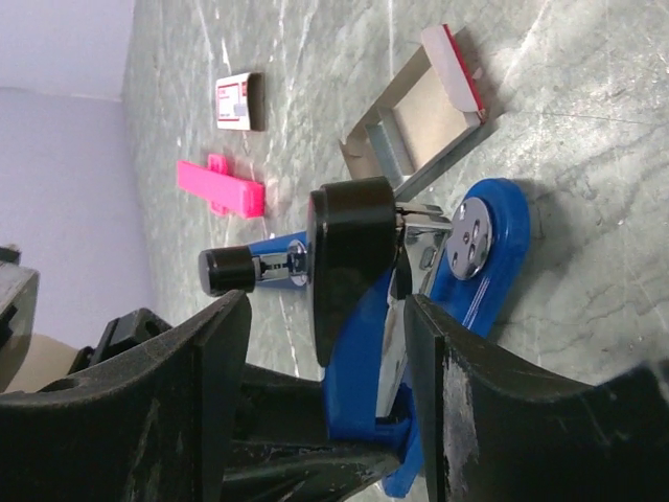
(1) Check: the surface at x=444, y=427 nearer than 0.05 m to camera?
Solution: Nope.
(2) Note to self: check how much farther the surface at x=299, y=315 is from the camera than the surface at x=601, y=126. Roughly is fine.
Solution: About 0.18 m.
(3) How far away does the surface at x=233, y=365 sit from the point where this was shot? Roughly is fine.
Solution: About 0.13 m.
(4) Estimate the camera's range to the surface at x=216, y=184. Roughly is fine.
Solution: About 0.37 m.
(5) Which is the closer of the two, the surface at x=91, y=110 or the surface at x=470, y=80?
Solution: The surface at x=470, y=80.
